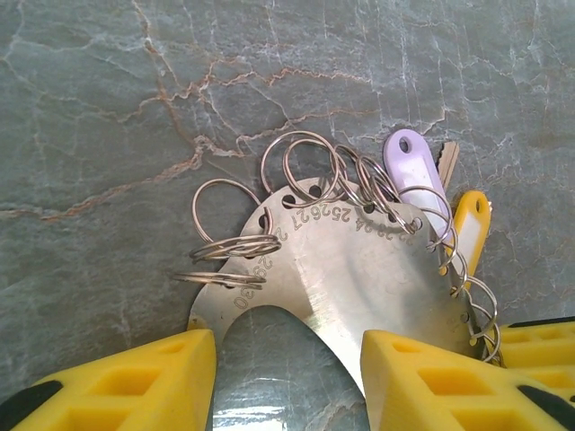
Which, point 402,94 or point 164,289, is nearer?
point 164,289

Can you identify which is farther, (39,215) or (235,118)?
(235,118)

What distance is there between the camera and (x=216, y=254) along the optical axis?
0.325ft

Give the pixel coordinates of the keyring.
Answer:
(359, 270)

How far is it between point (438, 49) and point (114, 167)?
0.136 m

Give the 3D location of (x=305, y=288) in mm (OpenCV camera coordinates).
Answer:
(7, 22, 108)

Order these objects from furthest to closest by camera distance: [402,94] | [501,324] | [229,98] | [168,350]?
[501,324] → [402,94] → [229,98] → [168,350]

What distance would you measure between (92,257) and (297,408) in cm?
7.6

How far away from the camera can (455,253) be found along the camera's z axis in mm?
134

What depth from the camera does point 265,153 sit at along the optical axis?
0.107m

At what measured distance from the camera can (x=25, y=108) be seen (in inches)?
3.10

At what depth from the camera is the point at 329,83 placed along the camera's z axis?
120 millimetres

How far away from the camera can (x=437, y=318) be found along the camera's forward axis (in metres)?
0.126

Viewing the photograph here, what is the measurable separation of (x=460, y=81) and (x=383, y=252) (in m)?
0.092

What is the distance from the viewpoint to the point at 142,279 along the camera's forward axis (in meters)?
0.090

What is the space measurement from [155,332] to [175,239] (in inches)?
0.97

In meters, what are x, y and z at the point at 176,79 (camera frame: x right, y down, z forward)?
(-0.029, -0.037, 0.095)

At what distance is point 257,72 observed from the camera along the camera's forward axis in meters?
0.107
